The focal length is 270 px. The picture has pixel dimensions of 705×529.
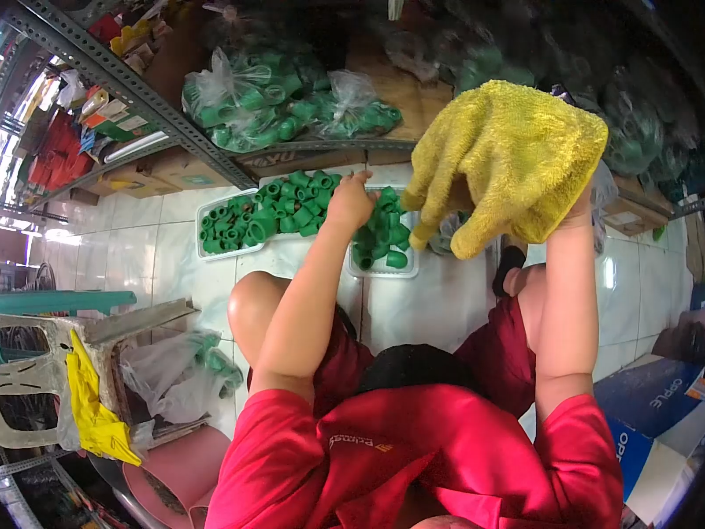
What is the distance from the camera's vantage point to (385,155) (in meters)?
0.751

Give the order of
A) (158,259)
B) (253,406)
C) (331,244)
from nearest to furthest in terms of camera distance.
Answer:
1. (253,406)
2. (331,244)
3. (158,259)

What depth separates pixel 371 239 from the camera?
2.427ft

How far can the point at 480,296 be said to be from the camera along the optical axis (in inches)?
29.19

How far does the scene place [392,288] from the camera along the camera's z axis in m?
0.774

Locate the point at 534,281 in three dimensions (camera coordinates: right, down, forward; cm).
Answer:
(29.0, 2.5, 36.1)

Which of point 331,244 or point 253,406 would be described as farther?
point 331,244

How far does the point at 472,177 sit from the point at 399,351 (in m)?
0.297

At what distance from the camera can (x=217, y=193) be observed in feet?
2.835

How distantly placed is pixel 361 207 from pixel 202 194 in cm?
79.1

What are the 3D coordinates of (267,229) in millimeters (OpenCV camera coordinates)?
(-248, -104, 762)

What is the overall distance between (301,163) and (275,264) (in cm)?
32.0

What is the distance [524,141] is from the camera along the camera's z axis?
16.9 centimetres

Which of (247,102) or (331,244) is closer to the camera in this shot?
(331,244)

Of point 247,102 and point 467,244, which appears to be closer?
point 467,244

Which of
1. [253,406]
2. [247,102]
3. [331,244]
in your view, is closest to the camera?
[253,406]

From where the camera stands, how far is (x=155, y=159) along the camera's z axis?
25.67 inches

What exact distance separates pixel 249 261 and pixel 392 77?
69.2 cm

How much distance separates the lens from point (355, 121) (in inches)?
19.20

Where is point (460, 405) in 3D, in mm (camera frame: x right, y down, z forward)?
(124, 158, 260)

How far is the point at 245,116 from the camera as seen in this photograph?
451mm

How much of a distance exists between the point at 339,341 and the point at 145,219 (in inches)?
40.93

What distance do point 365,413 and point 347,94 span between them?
54.5 centimetres
